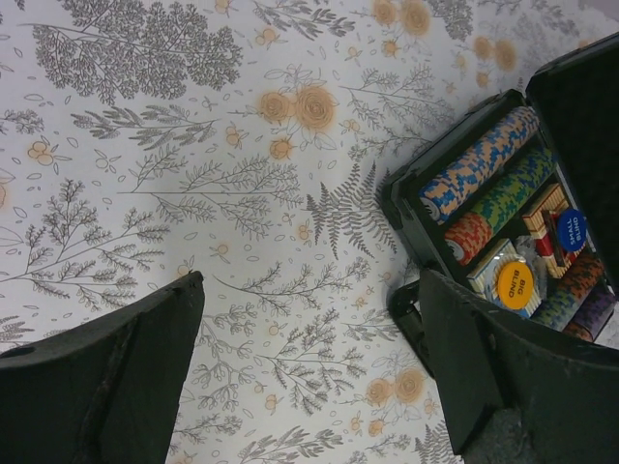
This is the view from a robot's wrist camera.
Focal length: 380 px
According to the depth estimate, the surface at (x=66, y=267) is 28.3cm from the camera.
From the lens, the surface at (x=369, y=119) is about 39.7cm away.
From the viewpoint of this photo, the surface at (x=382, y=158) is 40.4cm away.
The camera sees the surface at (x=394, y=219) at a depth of 38.5cm.
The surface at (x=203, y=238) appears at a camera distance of 32.6cm.
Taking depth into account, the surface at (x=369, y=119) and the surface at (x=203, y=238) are 21.0cm apart.
